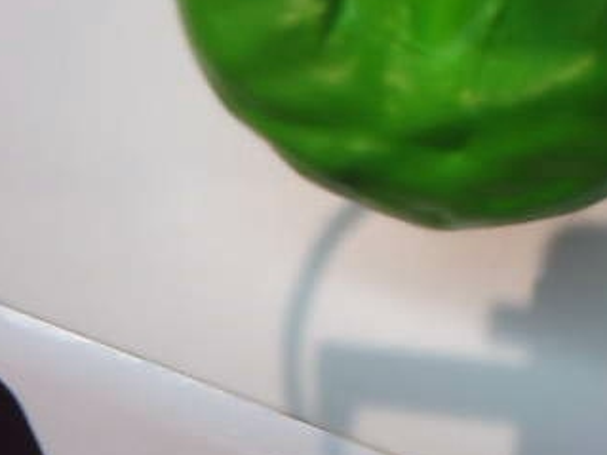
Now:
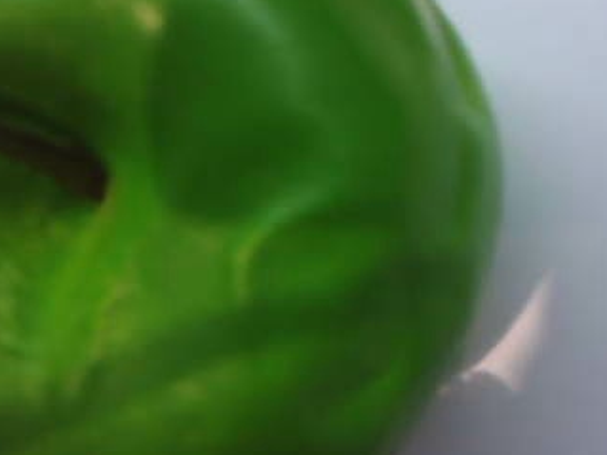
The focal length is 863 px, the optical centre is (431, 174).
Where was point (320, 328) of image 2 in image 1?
moved
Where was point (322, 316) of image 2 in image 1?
moved
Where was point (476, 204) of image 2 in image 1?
moved
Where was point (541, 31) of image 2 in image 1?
out of view
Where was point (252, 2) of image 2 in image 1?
moved
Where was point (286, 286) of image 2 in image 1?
moved
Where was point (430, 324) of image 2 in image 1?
on the gripper
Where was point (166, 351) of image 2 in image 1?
moved
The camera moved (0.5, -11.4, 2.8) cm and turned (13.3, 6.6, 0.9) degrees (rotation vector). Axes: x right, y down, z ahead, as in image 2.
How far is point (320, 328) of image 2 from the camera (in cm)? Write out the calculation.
Match in image 1: it moved, so can't triangulate
Depth ~ 7.0 cm
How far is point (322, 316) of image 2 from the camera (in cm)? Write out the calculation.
Match in image 1: it moved, so can't triangulate
Depth ~ 7.0 cm
